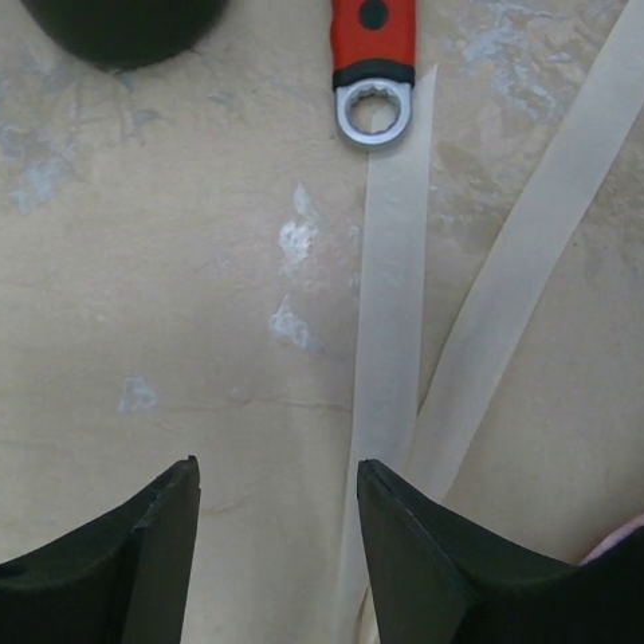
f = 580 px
Query: Please tell me the depth of the dark vase as seen from the camera.
Result: 241 millimeters
Query: How far is the red-handled wrench beyond where the jaws currently end, along the gripper axis?
Result: 161 millimeters
Query: Looking at the image, does the red-handled wrench sit to the right of the end effector? (Y/N)
Result: Y
Query: To get my fingers lined up with the dark vase, which way and how far do I move sideways?
Result: left 63 millimeters
